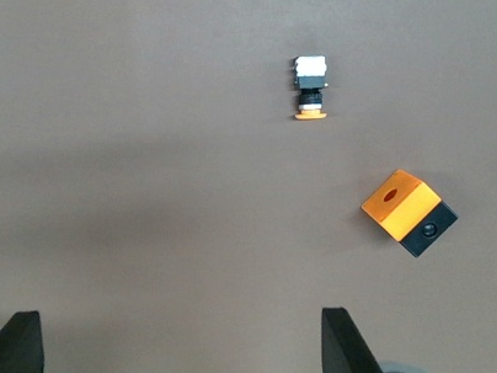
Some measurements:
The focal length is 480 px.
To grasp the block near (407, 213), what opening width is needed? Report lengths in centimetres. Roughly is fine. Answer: ~9 centimetres
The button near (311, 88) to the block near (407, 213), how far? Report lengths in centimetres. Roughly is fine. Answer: ~19 centimetres
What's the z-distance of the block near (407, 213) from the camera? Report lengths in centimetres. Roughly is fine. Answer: ~56 centimetres
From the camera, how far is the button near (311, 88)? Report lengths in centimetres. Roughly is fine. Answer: ~58 centimetres
